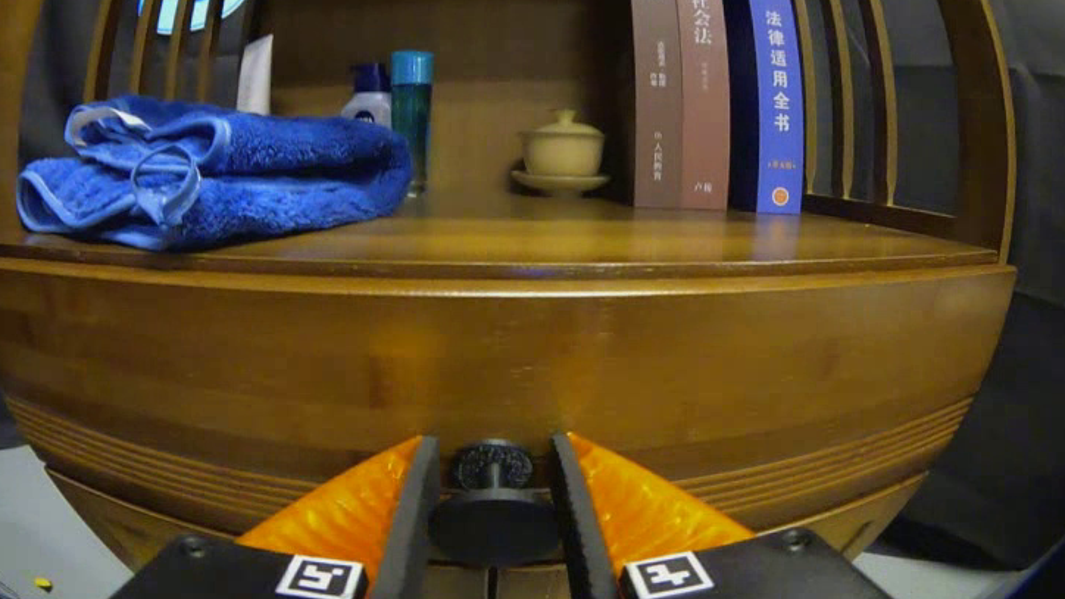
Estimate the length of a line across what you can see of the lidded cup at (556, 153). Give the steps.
Physical size ~ 6.5 cm
Opposite edges: (522, 153), (602, 153)
Size in pixels = 602 - 522 = 80 px
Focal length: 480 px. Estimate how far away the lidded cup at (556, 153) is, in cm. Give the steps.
Depth = focal length * physical size / size in pixels = 480 * 6.5 / 80 = 39.0 cm
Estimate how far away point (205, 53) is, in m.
0.336
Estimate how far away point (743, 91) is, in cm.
30.6
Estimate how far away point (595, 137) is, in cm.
37.6
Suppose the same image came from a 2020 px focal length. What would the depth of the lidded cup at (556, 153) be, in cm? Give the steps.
Depth = focal length * physical size / size in pixels = 2020 * 6.5 / 80 = 164.1 cm
